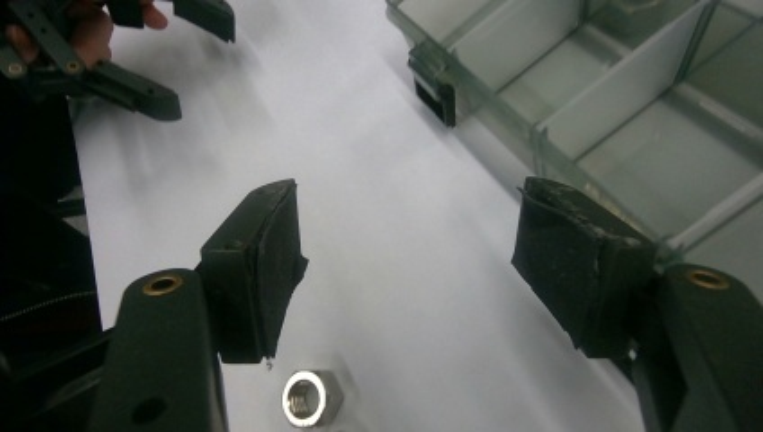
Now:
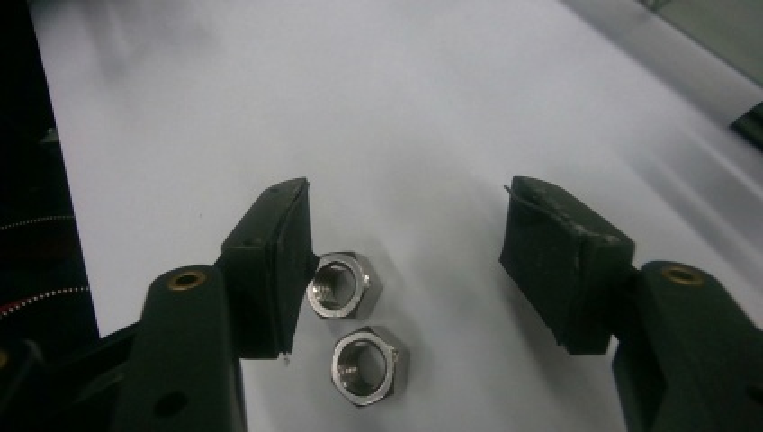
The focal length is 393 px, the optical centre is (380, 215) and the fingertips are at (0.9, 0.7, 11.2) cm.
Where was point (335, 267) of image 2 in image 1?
[304, 383]
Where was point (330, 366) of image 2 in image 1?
out of view
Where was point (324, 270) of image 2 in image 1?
[296, 384]
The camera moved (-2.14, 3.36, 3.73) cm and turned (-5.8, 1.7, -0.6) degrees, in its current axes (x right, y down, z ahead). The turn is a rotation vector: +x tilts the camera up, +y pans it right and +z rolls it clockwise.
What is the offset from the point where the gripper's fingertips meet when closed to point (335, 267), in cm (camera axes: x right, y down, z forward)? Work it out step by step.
Match in image 1: (304, 383)
Lens distortion: small
Corrected for the turn = (304, 383) rotated by (5.8, -1.7, 0.6) degrees = (293, 338)
Disparity in y = 338 − 267 = 71 px
Pixels from centre = 338 − 215 = 123 px
Depth = (focal length × move down − pixels from centre × move ahead) ÷ disparity = (393 × 3.36 − 123 × 3.73) ÷ 71 = (1320.48 − 458.79) ÷ 71 = 861.69 ÷ 71 = 12.1 cm
Right of the camera = (x − centre x) × depth ÷ focal length = (335 − 380) × 12.1 ÷ 393 = -1.4 cm
Down from the camera = (y − centre y) × depth ÷ focal length = (267 − 215) × 12.1 ÷ 393 = 1.6 cm
Offset = (right, down, depth) − fingertips = (-1.4, 1.6, 12.1) − (0.9, 0.7, 11.2) = (-2.3, 0.9, 0.9) cm
Between the fingers? maybe
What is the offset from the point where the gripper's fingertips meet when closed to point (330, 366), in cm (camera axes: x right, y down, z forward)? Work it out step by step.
Match in image 1: out of view, so can't triangulate
Estimated depth ≈ 12.5 cm
Right of the camera = (x − centre x) × depth ÷ focal length = (330 − 380) × 12.5 ÷ 393 = -1.6 cm
Down from the camera = (y − centre y) × depth ÷ focal length = (366 − 215) × 12.5 ÷ 393 = 4.8 cm
Offset = (right, down, depth) − fingertips = (-1.6, 4.8, 12.5) − (0.9, 0.7, 11.2) = (-2.5, 4.1, 1.3) cm
Between the fingers? no
